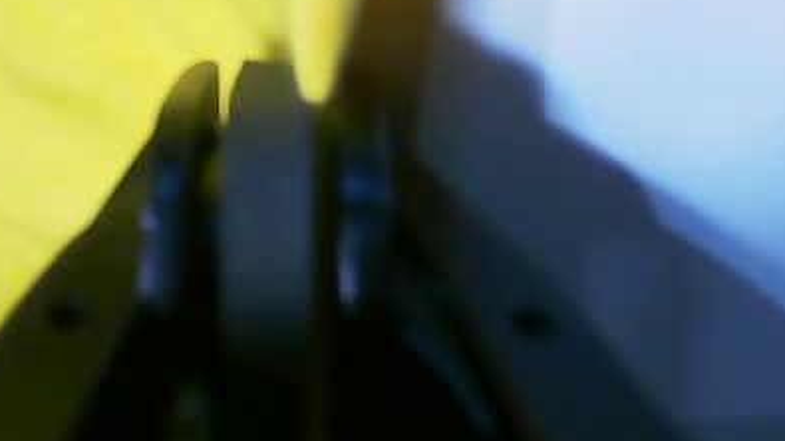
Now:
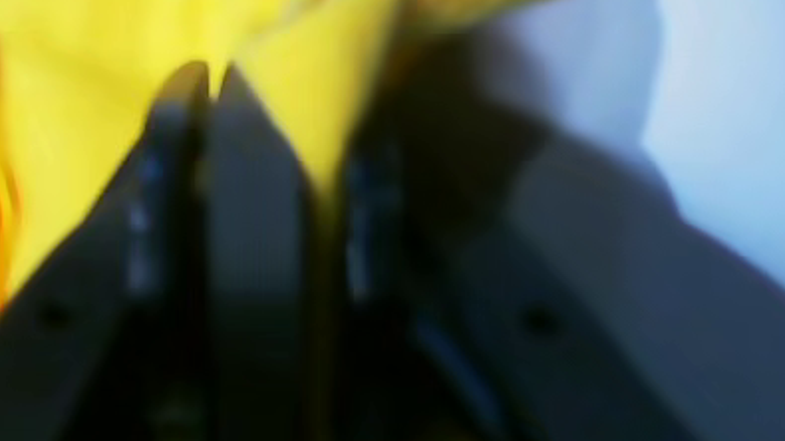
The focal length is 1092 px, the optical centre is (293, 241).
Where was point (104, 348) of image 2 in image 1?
on the gripper
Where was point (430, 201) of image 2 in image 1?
on the gripper
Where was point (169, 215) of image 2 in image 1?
on the gripper
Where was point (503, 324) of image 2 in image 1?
on the gripper
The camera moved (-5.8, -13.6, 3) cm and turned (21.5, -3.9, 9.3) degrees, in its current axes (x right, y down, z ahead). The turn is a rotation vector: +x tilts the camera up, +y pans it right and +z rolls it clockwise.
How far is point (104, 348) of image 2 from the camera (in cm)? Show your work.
Same point in image 1: it moves with the camera, so can't triangulate
Estimated depth ≈ 8.0 cm
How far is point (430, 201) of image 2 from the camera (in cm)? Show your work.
Same point in image 1: it moves with the camera, so can't triangulate
Estimated depth ≈ 9.5 cm
